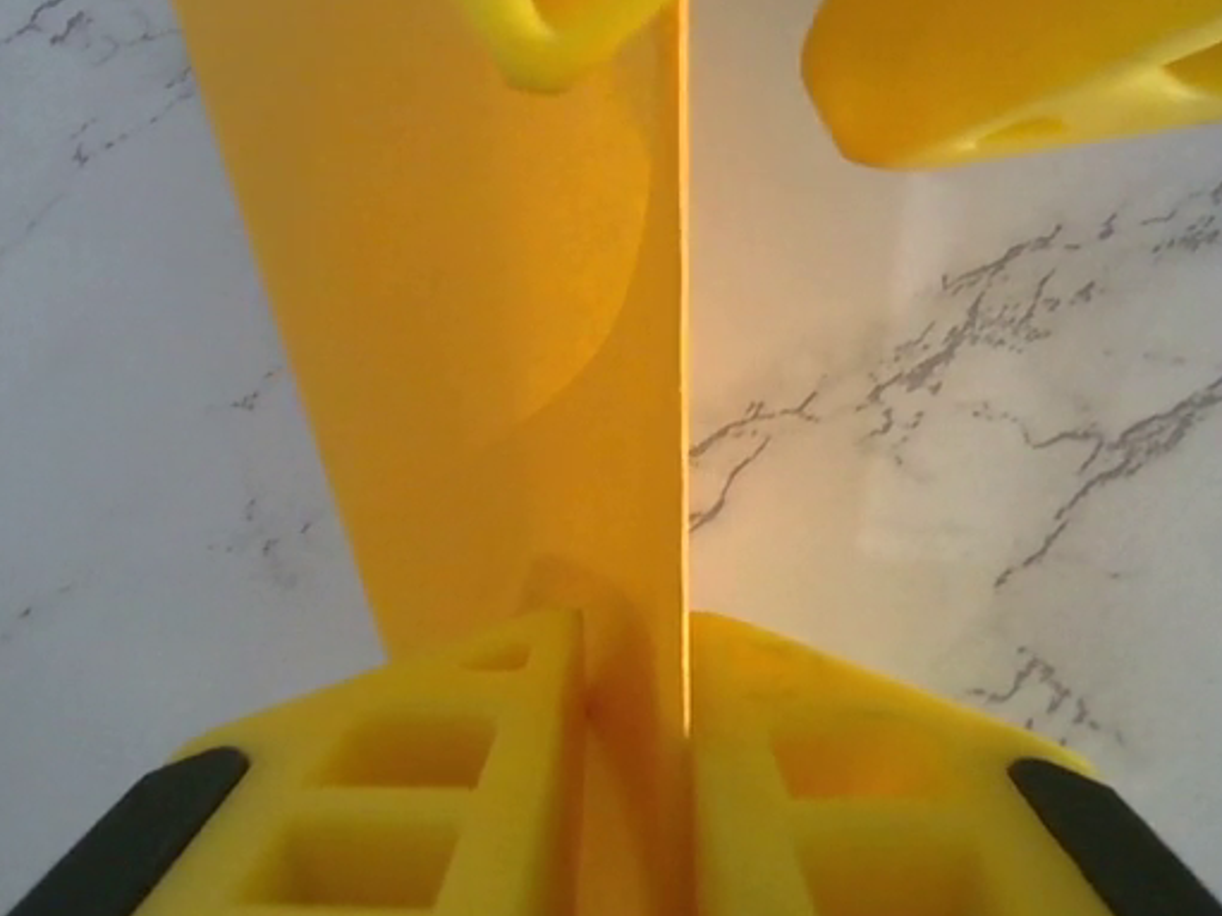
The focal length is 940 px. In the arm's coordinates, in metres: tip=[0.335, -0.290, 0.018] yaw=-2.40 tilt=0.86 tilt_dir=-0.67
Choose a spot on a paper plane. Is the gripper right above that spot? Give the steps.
Paper plane: at (455, 278)
Going straight down, the gripper lands at: (628, 660)
Offset right in the image: about -0.023 m
Offset up in the image: about 0.046 m
Image right, in the arm's axes = (cos(yaw), sin(yaw)) = (cos(-2.40), sin(-2.40)) = (-0.737, -0.675)
Image up, in the arm's axes = (-sin(yaw), cos(yaw)) = (0.675, -0.737)
Move = offset right * image right + offset up * image up = -0.023 * (-0.737, -0.675) + 0.046 * (0.675, -0.737) = (0.048, -0.018) m
Target = tip + move = (0.335, -0.290) + (0.048, -0.018) = (0.383, -0.308) m
Length of the move = sqrt(0.048^2 + (-0.018)^2) = 0.051 m
Lined up (within 0.02 m)? 0.051 >= 0.02, so no
